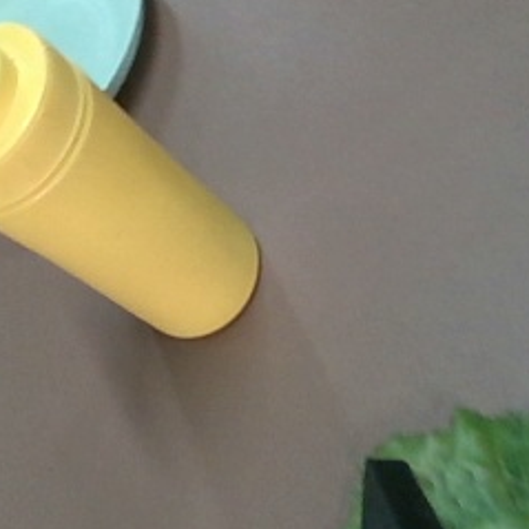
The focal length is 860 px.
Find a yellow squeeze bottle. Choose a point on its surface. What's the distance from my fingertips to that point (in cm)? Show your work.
Where the fingertips would meet: pixel (119, 477), depth ≈ 16.4 cm
Yellow squeeze bottle: pixel (9, 129), depth ≈ 26.2 cm
Ahead = object depth - fingertip depth = 26.2 - 16.4 = 9.8 cm
Right of the fingertips ≈ -4.0 cm
Down from the fingertips ≈ -7.1 cm
Total distance = sqrt(ahead^2 + right^2 + down^2) = sqrt(9.8^2 + (-4.0)^2 + (-7.1)^2) = 12.7 cm
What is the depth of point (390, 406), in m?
0.330
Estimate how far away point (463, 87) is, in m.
0.379
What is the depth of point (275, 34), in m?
0.452
